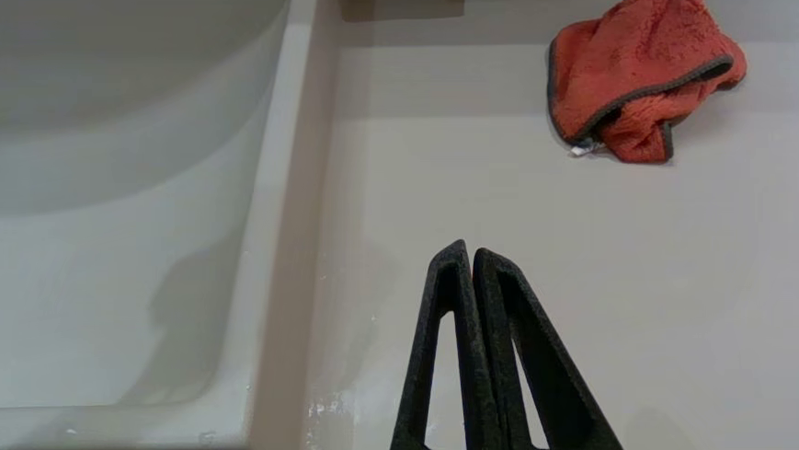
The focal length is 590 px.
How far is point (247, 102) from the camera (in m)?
0.377
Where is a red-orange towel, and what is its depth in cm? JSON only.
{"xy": [640, 61], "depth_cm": 33.2}
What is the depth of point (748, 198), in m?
0.319
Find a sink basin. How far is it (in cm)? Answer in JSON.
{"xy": [73, 344], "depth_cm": 31.4}
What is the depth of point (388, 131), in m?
0.356
